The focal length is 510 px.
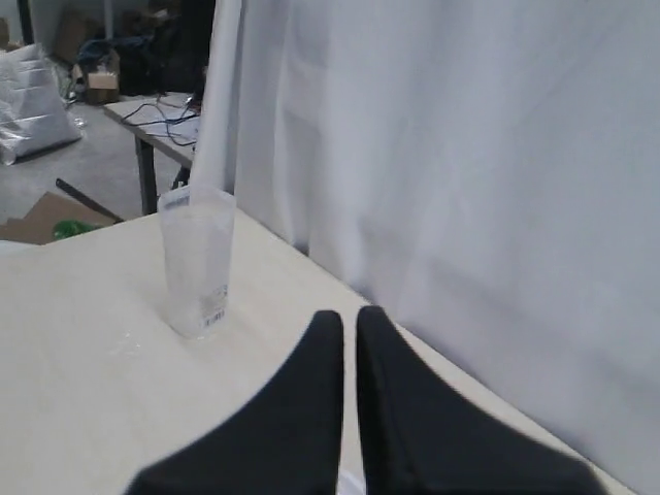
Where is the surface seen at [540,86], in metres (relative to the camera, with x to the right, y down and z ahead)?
(0.206, -0.134, 0.498)

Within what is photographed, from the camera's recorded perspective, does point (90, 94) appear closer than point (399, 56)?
No

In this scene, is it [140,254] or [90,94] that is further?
[90,94]

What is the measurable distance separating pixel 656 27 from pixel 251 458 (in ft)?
1.59

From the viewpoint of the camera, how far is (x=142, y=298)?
727 millimetres

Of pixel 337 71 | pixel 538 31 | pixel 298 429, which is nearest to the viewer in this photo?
pixel 298 429

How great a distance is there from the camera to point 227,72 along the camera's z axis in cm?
73.7

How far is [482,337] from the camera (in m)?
0.63

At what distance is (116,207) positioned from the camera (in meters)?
2.26

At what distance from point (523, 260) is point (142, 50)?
365.5 cm

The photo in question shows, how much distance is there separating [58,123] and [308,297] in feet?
8.00

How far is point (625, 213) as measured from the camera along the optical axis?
0.48 m

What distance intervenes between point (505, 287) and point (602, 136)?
0.20m

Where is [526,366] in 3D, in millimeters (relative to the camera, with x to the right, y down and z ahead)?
(230, 167, 597)

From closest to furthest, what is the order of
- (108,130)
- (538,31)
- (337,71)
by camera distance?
1. (538,31)
2. (337,71)
3. (108,130)

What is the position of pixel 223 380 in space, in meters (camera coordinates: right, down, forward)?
(-0.127, 0.187, 0.611)

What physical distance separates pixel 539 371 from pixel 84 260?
2.150ft

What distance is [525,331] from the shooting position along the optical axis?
58.7cm

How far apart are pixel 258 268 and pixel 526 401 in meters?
0.43

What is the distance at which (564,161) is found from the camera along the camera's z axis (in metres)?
0.51

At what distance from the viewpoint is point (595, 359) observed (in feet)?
1.78

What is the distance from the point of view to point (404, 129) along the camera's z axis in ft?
2.06

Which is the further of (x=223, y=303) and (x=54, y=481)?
(x=223, y=303)
